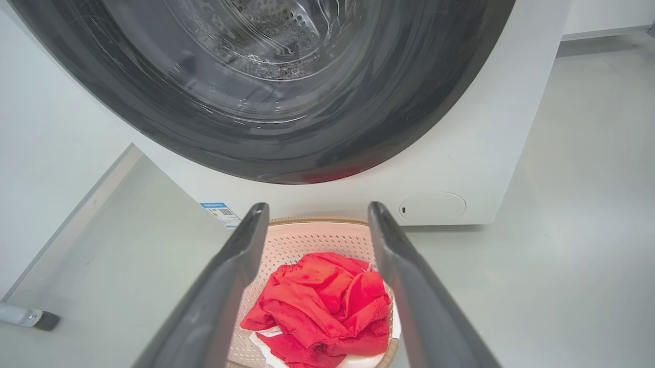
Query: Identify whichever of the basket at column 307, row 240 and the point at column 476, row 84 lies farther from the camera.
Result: The basket at column 307, row 240 sits farther back.
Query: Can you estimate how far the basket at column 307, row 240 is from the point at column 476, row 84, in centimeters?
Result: I get 35.0 centimetres.
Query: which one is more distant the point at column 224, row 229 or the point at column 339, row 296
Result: The point at column 224, row 229 is further away.
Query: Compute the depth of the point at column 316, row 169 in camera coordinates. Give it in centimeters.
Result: 38.2 centimetres, roughly.
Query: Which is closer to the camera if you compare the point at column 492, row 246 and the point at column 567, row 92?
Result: It looks like the point at column 492, row 246 is nearer.
